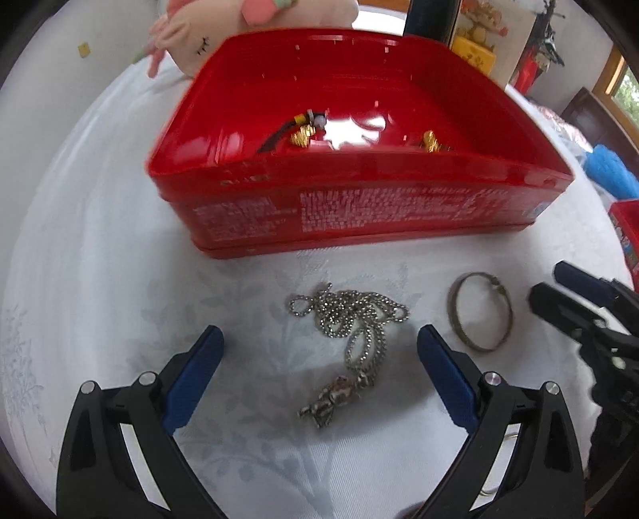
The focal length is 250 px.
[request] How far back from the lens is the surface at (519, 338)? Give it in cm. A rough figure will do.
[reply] About 12 centimeters
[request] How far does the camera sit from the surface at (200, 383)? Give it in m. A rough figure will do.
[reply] About 0.08 meters
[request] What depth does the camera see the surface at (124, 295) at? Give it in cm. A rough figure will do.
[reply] About 12 centimeters
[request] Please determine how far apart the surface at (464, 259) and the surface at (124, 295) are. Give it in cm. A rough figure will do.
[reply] About 22 centimeters
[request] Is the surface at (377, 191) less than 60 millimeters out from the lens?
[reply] No
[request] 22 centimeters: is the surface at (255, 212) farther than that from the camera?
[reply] No
